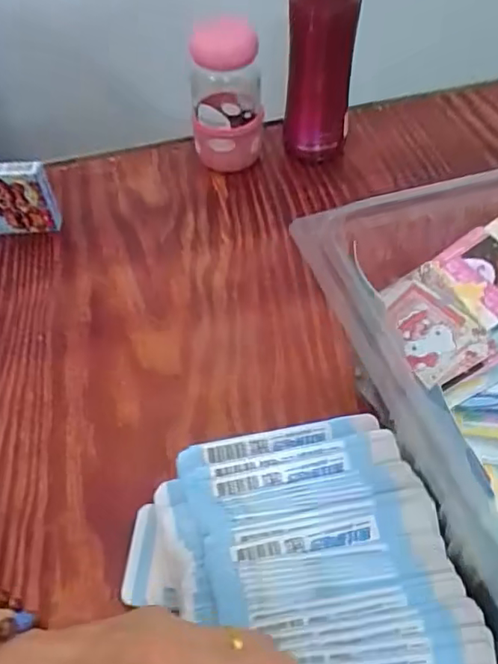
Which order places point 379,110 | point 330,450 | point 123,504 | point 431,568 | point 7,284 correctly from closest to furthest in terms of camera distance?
1. point 431,568
2. point 330,450
3. point 123,504
4. point 7,284
5. point 379,110

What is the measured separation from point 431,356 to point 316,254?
0.313ft

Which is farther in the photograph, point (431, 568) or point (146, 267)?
point (146, 267)

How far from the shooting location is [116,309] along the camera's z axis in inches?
19.30

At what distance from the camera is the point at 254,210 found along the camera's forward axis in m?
0.57

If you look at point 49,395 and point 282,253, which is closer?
point 49,395

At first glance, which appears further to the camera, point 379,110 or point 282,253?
point 379,110

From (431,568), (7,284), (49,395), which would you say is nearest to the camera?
(431,568)

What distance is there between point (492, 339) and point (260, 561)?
0.619 ft

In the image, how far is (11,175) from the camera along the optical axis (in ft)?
1.71

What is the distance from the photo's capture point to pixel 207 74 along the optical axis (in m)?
0.56

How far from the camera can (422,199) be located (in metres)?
0.37

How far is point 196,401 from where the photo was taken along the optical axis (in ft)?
1.40

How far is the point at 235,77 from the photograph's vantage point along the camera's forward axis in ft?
1.84

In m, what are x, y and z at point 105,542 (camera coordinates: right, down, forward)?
(-0.095, 0.140, 0.353)

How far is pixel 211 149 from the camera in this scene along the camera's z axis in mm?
608

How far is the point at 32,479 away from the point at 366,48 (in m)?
0.70

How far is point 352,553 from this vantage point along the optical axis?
30.0cm

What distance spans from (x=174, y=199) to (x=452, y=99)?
38.0 centimetres

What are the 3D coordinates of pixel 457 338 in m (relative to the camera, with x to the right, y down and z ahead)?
(0.128, 0.005, 0.339)

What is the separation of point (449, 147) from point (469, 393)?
20.12 inches

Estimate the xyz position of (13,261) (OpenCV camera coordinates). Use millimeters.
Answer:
(-229, -68, 540)

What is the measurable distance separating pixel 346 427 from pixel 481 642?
0.14 meters
